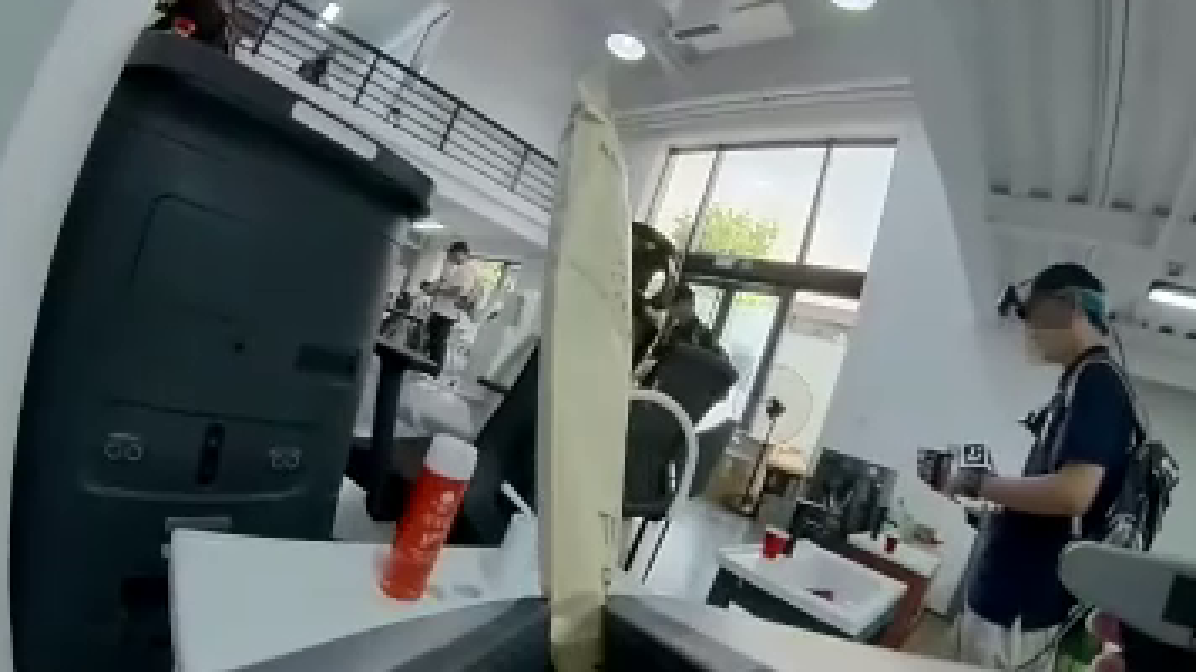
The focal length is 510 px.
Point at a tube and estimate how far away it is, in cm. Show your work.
Location: (582, 401)
Edge pixels: (535, 455), (622, 458)
Size in pixels = √((622 − 535)² + (458 − 455)²) = 87 px
Real size ≈ 1.9 cm
Distance from the camera = focal length × real size ÷ size in pixels = 510 × 1.9 ÷ 87 = 11.1 cm
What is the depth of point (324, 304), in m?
0.68
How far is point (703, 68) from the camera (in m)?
5.41
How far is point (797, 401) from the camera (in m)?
4.74
